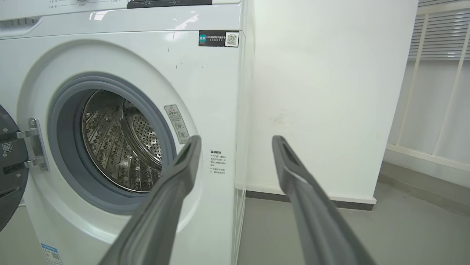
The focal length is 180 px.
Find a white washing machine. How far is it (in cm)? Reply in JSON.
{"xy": [126, 77], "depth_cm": 35.5}
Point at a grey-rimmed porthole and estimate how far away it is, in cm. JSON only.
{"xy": [113, 149], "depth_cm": 74.8}
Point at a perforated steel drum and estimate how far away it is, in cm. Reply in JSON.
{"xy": [118, 133], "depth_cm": 77.9}
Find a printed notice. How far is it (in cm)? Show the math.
Pixel: (217, 156)
Edge pixels: (218, 150), (218, 174)
Size in pixels = 174 − 150 = 24 px
Physical size ≈ 4.8 cm
Depth = focal length × physical size ÷ size in pixels = 180 × 4.8 ÷ 24 = 36.0 cm
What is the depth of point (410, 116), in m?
1.20
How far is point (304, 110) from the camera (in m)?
0.91
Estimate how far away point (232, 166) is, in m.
0.35
